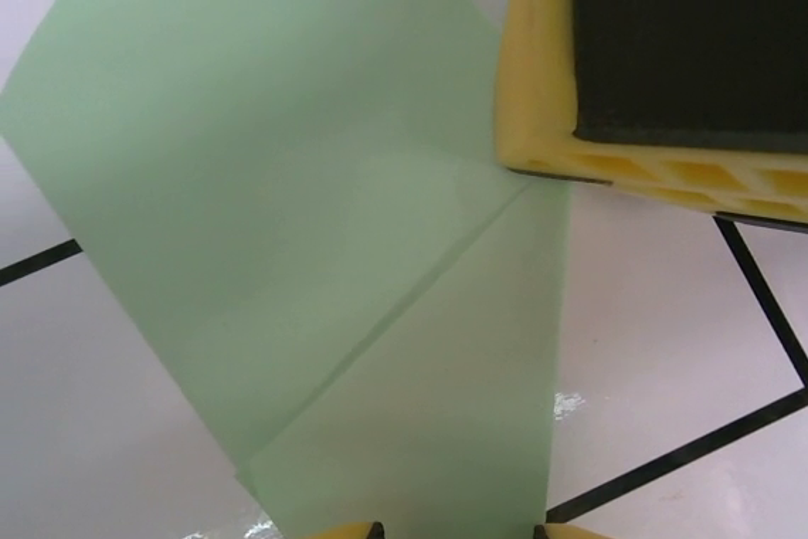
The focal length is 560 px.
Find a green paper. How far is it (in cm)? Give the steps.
Position in the image: (430, 439)
Endpoints: (299, 417), (548, 436)
Apparent span = √((548 - 299)² + (436 - 417)²) = 250 px
Real span ≈ 5.5 cm
Depth = focal length × real span / apparent span = 560 × 5.5 / 250 = 12.3 cm
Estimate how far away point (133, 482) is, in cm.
12.1
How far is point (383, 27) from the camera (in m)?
0.136
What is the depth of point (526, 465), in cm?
12.1
